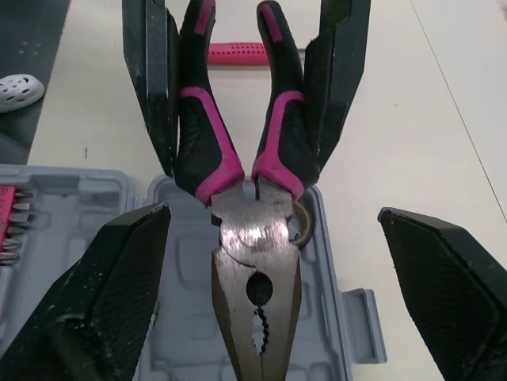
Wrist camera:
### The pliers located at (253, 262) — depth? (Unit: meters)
Estimated at 0.090 m.

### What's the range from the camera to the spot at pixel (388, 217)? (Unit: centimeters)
9.7 cm.

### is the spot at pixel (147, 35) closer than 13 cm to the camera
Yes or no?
yes

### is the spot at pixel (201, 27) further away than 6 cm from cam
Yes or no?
yes

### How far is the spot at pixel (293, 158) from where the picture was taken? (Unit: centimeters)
It's about 10.2 cm away.

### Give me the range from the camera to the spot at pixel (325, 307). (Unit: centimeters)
Close to 19.4 cm.

